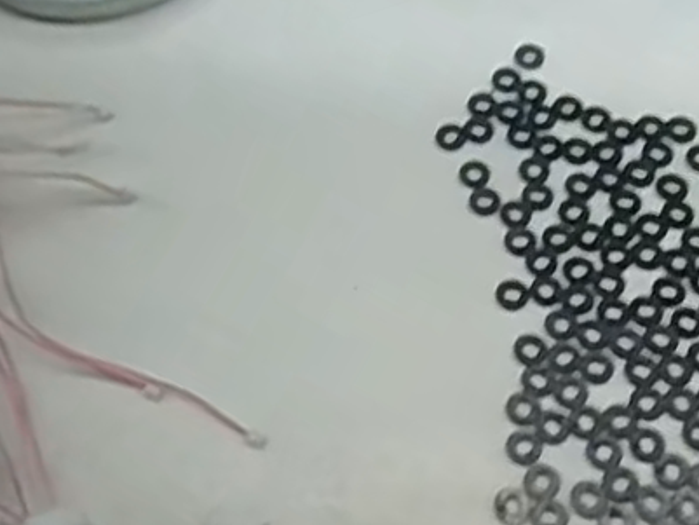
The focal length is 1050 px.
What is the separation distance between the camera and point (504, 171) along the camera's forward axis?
1.167ft

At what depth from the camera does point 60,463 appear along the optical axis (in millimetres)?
327

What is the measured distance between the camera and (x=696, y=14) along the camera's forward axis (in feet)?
1.244

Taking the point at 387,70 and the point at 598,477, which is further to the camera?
the point at 387,70

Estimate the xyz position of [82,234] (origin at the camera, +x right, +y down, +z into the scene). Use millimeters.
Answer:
(-89, -10, 363)

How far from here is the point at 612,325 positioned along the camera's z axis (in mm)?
328

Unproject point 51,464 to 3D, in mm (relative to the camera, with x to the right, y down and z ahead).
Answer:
(-88, 59, 326)

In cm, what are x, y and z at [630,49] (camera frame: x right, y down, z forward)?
(10.4, -7.9, 37.7)

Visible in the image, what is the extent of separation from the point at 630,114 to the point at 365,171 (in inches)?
3.73

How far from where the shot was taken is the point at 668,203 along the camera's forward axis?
34.4cm

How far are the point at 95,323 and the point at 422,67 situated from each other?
14.4cm

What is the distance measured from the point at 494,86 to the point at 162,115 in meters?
0.120

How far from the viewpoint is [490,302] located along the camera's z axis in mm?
337

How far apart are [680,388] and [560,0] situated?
0.158 m

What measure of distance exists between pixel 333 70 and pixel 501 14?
67 millimetres

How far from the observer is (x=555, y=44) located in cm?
38.1

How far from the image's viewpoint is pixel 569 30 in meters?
0.384

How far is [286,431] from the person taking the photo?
0.329m

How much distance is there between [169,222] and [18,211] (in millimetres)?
50

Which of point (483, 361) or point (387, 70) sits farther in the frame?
point (387, 70)
